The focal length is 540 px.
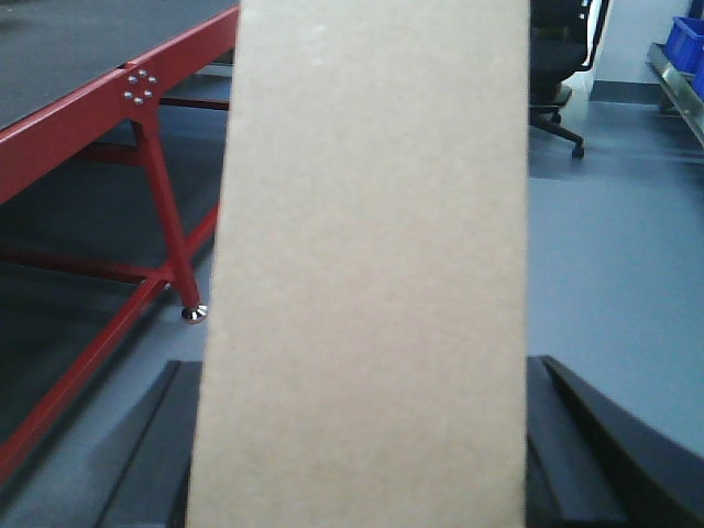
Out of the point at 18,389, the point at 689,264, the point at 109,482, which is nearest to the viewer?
the point at 109,482

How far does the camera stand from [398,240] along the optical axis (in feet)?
0.295

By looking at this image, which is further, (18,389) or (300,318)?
(18,389)

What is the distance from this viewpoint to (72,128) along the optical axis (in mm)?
968

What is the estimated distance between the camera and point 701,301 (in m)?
1.791

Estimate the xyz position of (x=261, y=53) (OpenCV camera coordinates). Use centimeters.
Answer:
(-1.5, -3.2, 9.1)

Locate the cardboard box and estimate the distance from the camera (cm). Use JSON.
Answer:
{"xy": [374, 276], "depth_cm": 8.9}

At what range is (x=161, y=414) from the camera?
9.9cm

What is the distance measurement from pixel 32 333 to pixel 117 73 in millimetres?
963

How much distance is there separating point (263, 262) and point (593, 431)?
65 millimetres

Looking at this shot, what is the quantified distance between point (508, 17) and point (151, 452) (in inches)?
3.73

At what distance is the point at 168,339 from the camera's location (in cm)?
163.6

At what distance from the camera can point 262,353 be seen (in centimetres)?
8.7

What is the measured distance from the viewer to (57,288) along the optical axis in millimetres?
1827

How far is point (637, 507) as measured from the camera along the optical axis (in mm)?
85

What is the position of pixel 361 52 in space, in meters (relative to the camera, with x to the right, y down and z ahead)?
(0.002, -0.034, 0.094)

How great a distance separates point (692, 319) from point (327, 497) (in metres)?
1.995

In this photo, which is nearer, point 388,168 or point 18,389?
point 388,168
